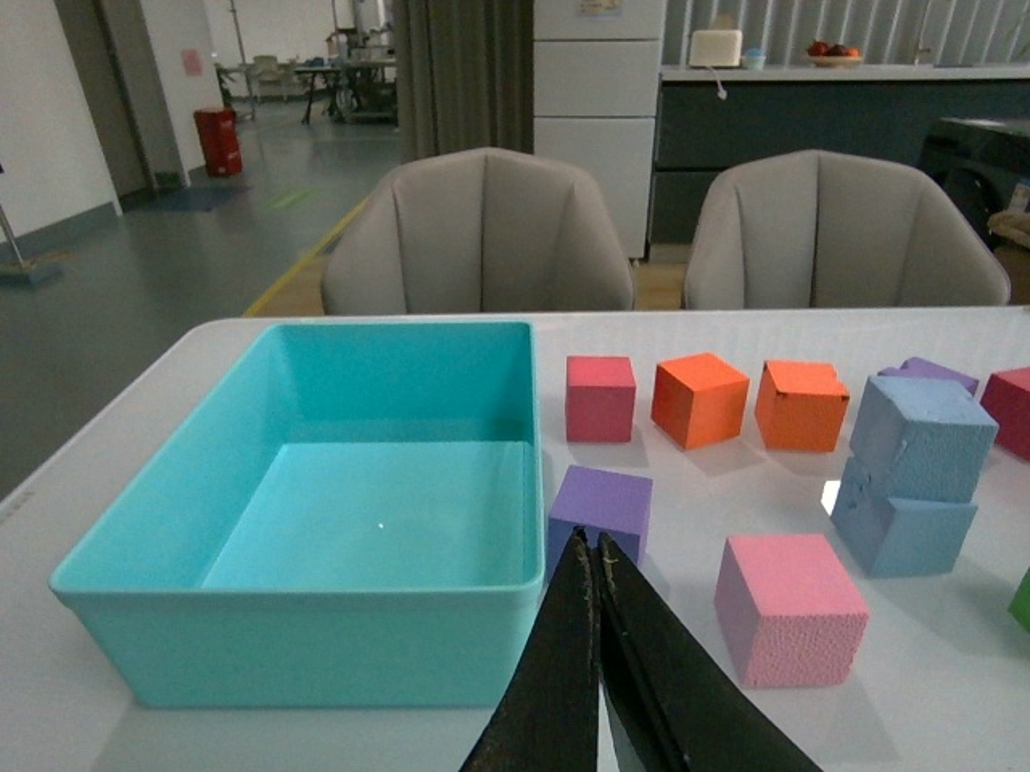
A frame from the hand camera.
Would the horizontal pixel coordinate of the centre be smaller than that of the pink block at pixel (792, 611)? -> Yes.
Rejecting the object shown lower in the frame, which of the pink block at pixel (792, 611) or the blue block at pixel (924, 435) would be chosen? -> The blue block.
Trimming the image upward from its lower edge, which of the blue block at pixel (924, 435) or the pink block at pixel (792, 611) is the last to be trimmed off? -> The blue block.
